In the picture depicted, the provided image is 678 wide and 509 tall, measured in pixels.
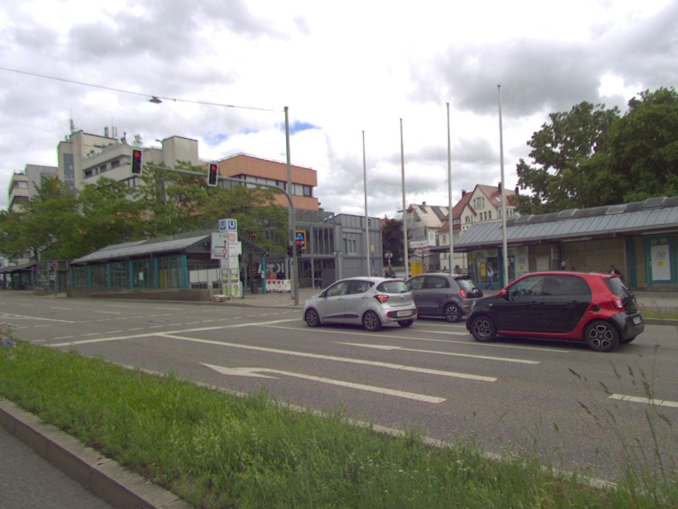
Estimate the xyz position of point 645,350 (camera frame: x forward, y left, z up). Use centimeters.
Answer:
(917, -587, -179)

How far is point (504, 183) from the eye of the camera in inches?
712

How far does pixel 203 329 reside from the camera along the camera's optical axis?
51.5 ft

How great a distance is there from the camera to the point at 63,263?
186 feet

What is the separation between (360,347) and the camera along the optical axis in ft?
34.4

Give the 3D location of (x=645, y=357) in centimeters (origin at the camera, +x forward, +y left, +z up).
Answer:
(819, -526, -172)

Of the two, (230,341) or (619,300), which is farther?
(230,341)

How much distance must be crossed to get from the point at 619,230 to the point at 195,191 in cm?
4282

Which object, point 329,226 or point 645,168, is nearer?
point 645,168

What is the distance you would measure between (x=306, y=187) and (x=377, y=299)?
189 ft

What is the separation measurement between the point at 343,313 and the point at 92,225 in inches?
1970

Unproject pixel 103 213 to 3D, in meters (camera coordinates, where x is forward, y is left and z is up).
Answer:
(59.08, 26.60, 4.54)

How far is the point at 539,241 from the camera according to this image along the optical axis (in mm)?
27570

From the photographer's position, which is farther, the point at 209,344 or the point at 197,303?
the point at 197,303

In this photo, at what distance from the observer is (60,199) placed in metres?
64.0

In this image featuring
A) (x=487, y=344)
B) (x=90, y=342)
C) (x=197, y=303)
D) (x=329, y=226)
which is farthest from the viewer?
(x=329, y=226)

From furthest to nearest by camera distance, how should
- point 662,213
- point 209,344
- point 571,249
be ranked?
point 571,249 → point 662,213 → point 209,344

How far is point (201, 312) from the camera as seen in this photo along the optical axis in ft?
79.0

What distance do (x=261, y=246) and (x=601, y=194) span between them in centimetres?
3065

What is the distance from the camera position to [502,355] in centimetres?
902

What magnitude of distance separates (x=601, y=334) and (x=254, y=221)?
1495 inches

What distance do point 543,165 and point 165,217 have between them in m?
47.5

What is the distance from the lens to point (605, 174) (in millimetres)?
43001
